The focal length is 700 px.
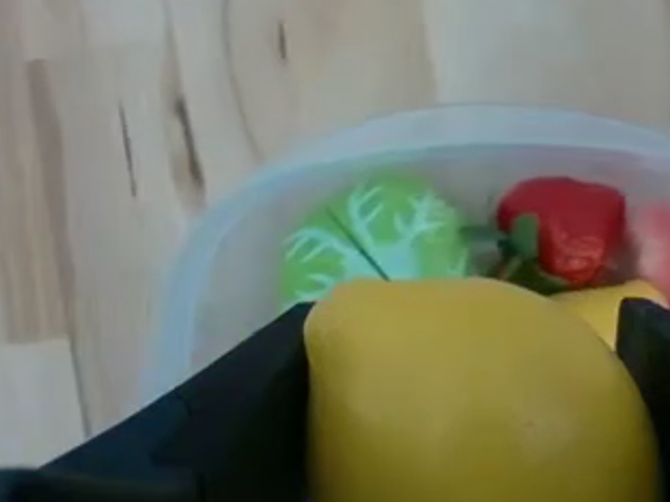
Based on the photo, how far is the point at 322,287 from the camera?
172 mm

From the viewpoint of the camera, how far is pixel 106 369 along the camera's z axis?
0.239 metres

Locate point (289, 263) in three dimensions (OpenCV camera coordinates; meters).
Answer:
(-0.011, 0.003, 0.176)

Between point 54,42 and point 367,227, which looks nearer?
point 367,227

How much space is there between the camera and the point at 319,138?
21.7 cm

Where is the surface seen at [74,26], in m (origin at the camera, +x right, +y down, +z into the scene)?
(-0.084, -0.073, 0.233)

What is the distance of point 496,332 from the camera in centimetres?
8.1

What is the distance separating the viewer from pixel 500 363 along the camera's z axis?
0.078 meters

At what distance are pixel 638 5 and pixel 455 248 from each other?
9.7 cm

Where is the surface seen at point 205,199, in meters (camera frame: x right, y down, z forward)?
(-0.040, -0.017, 0.227)

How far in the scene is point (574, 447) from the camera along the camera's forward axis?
74 mm

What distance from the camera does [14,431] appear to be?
0.248 m

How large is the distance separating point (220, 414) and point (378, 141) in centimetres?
11.1

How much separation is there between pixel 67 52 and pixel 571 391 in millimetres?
209

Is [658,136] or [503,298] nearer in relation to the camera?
[503,298]

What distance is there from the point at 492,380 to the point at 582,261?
4.03 inches

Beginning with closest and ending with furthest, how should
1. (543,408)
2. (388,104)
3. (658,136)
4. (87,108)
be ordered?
(543,408), (658,136), (388,104), (87,108)

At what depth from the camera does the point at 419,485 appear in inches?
2.98

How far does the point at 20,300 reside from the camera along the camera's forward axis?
244mm

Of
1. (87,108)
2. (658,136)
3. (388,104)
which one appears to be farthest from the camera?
(87,108)

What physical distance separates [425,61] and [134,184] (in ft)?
0.332

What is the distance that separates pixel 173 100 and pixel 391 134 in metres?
0.088

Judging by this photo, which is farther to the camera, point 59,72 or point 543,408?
point 59,72
